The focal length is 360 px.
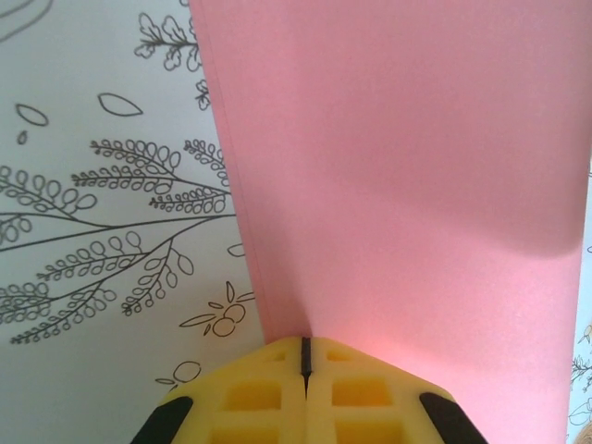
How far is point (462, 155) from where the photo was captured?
0.339 feet

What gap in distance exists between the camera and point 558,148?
0.413 ft

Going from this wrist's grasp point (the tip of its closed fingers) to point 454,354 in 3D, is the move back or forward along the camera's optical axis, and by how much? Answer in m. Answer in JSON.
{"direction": "forward", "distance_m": 0.031}

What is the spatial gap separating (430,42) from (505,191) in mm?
58

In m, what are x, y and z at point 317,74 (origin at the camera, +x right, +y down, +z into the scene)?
(0.004, -0.032, 0.077)

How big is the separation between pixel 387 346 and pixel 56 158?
9.6 centimetres

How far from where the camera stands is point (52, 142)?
0.060 m

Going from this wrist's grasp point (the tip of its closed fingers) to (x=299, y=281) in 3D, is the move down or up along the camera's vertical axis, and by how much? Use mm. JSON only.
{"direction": "up", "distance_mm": 20}

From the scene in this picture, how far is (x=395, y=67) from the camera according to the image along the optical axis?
0.279 feet

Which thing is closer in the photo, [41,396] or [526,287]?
[41,396]

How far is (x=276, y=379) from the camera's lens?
0.226 ft

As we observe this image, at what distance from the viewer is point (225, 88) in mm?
71

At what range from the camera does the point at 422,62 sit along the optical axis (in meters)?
0.088

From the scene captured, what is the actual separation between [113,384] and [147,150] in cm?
4.9

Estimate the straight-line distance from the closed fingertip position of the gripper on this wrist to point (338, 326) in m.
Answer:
0.012

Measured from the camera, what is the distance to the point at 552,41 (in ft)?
0.357

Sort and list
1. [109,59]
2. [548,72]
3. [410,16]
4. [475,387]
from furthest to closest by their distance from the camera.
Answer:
1. [475,387]
2. [548,72]
3. [410,16]
4. [109,59]

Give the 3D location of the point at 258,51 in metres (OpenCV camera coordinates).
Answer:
(-0.008, -0.034, 0.071)

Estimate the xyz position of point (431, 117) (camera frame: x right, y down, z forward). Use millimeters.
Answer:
(35, -28, 94)

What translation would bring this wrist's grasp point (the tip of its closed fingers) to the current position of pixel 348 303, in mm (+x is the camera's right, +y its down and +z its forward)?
(11, -12, 4)

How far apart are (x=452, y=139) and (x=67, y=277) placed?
9.8 cm

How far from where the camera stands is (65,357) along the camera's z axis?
0.069 metres

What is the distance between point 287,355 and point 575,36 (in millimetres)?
131

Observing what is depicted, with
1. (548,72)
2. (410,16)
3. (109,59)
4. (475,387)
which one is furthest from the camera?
(475,387)

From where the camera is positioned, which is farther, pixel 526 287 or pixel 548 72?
pixel 526 287

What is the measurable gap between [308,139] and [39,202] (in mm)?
53
